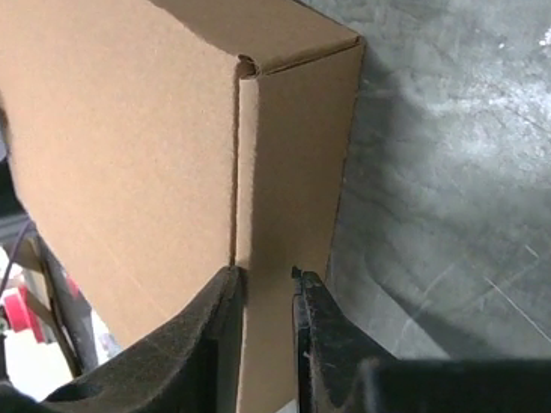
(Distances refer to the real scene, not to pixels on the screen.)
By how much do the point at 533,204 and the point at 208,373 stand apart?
0.06m

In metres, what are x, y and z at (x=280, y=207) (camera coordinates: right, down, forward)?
(0.001, 0.000, 0.139)

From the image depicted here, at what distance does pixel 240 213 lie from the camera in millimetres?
136

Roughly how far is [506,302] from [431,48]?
0.167ft

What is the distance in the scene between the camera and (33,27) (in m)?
0.21

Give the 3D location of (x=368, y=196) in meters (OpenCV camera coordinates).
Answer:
(0.023, -0.002, 0.144)

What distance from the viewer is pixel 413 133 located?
123 millimetres

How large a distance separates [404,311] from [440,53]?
64 mm

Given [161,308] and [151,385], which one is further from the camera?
[161,308]

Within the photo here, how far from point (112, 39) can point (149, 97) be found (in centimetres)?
2.1

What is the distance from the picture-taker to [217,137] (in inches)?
5.16

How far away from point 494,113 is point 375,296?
6.5 centimetres

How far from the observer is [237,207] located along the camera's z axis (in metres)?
0.14

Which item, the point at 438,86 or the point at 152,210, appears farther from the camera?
the point at 152,210

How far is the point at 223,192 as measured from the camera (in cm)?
13.7

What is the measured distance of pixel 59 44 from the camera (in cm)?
19.2

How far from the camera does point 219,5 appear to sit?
0.14 m

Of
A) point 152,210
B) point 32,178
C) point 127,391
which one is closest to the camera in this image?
point 127,391

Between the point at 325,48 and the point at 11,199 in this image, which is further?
the point at 11,199

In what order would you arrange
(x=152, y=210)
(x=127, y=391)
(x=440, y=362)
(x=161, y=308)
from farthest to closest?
(x=161, y=308) → (x=152, y=210) → (x=127, y=391) → (x=440, y=362)

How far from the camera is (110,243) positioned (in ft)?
0.72

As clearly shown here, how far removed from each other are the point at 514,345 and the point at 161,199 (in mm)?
99

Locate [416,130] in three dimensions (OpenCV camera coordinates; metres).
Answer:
(0.029, -0.016, 0.122)
